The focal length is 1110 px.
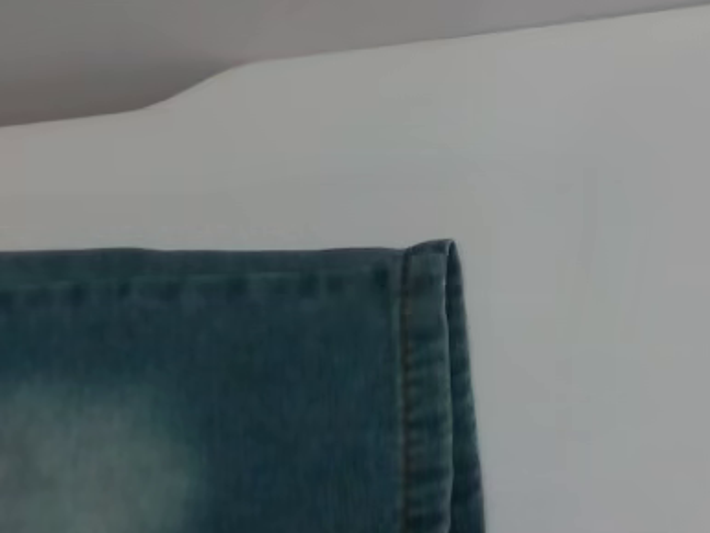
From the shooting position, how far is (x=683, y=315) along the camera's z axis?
38.2 centimetres

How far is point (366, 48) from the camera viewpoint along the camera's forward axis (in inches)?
20.57

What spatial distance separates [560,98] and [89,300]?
20.8 centimetres

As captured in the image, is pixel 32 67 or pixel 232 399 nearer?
pixel 232 399

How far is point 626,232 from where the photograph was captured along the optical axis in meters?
0.41

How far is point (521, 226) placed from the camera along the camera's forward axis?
42.5cm

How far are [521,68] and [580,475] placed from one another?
20.6cm

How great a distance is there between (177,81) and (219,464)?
23.1 cm

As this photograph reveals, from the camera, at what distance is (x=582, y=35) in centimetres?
49.3

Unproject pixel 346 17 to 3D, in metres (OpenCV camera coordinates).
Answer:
(-0.003, -0.112, 0.508)

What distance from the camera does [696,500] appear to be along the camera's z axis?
33.5 centimetres

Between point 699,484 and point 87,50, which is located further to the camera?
point 87,50

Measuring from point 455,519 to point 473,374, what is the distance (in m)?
0.06

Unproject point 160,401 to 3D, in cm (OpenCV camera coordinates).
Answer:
(-6.8, 4.8, 39.7)

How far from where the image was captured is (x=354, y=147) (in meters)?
0.47

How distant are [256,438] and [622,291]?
0.458 ft

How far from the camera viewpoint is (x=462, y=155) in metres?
0.46

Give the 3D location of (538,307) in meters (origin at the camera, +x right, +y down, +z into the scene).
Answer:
(0.066, 0.015, 0.397)

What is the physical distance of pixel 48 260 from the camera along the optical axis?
0.45 metres

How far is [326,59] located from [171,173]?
0.305 ft
